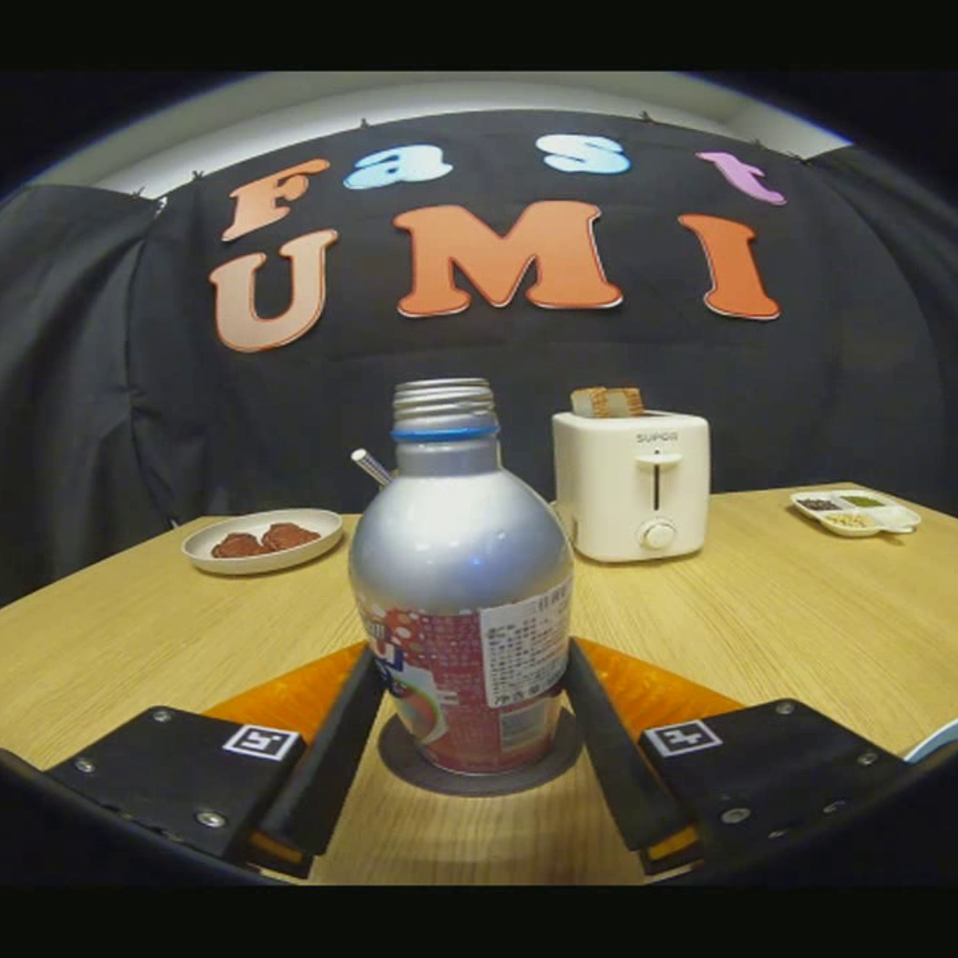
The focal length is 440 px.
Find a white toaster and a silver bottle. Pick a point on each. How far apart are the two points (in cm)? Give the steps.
White toaster: pixel (635, 457), depth ≈ 38.9 cm
Silver bottle: pixel (457, 554), depth ≈ 10.8 cm
Difference in the image plane ≈ 17.8 cm
Depth difference = 38.9 − 10.8 = 28.1 cm
Total distance = √(difference in the image plane² + depth difference²) = √(17.8² + 28.1²) = 33.3 cm
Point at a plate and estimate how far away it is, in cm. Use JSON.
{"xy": [316, 520], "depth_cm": 62.8}
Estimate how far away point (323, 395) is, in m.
0.85
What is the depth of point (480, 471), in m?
0.12
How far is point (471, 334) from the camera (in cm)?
74.4
